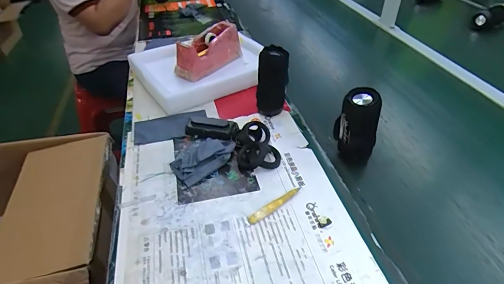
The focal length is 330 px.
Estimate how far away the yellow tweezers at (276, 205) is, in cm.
55.3
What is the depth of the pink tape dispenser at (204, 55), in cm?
89.5
